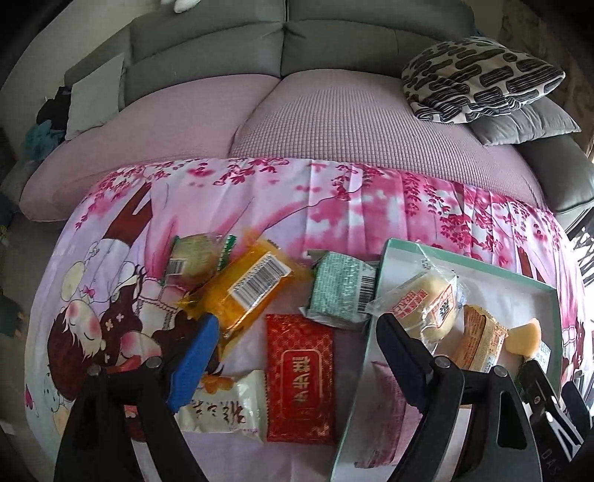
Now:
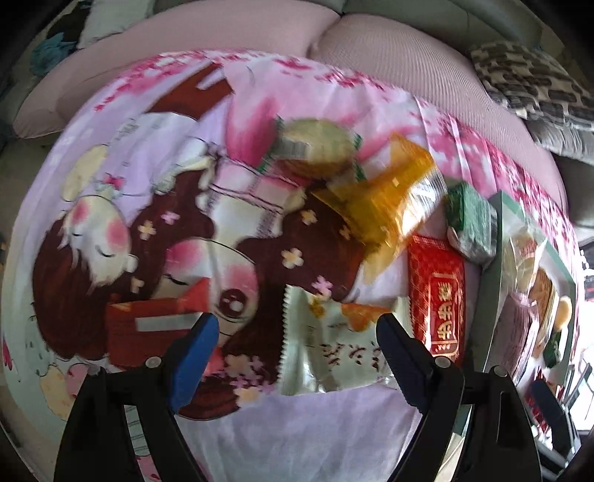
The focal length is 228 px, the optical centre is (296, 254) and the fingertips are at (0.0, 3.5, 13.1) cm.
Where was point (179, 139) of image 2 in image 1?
[120, 262]
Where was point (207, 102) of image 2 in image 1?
[136, 228]
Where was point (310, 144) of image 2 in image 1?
[185, 260]
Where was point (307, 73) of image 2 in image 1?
[207, 180]
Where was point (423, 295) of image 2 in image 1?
[275, 369]
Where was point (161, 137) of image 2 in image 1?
[111, 259]
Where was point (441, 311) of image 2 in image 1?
[296, 382]
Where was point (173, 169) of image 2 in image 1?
[118, 285]
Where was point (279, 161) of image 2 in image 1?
[170, 276]
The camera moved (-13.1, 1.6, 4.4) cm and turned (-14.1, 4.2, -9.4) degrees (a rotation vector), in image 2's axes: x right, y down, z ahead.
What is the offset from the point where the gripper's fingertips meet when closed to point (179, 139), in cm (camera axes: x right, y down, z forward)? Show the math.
Same point in image 1: (120, 262)
Lens distortion: too large to triangulate
Estimated depth ≈ 15.4 cm
Right of the camera ≈ -9.7 cm
Down from the camera ≈ -9.6 cm
Offset = (right, down, depth) − fingertips = (-9.7, -9.6, 15.4) − (0.0, 3.5, 13.1) = (-9.7, -13.1, 2.3) cm
If I closed now, would that point be between the fingertips? no
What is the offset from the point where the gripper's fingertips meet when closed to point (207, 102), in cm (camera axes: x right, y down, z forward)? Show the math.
Same point in image 1: (136, 228)
Lens distortion: too large to triangulate
Estimated depth ≈ 16.8 cm
Right of the camera ≈ -8.4 cm
Down from the camera ≈ -14.4 cm
Offset = (right, down, depth) − fingertips = (-8.4, -14.4, 16.8) − (0.0, 3.5, 13.1) = (-8.4, -17.9, 3.7) cm
If I closed now, would that point be between the fingertips? no
